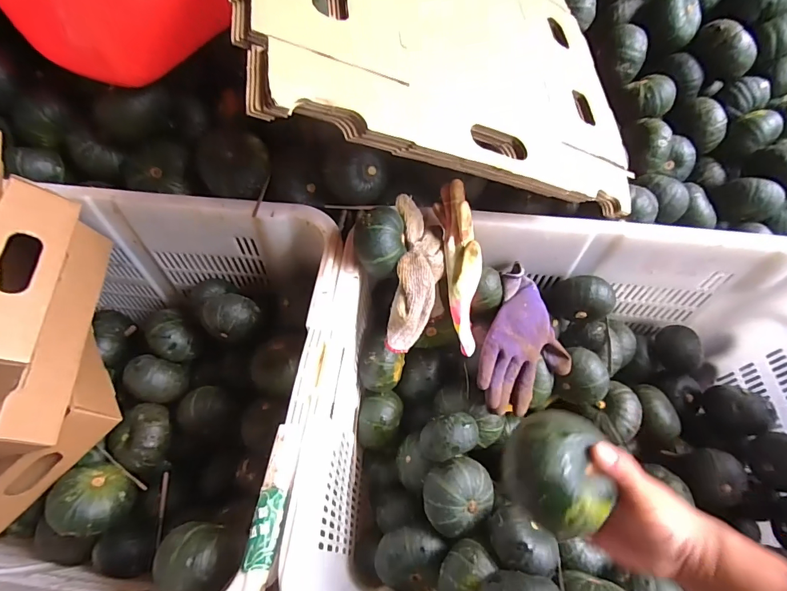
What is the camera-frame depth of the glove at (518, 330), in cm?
57.4
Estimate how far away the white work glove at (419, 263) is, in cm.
51.1
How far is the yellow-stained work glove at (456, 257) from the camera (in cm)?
51.2
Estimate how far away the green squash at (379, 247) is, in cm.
49.6
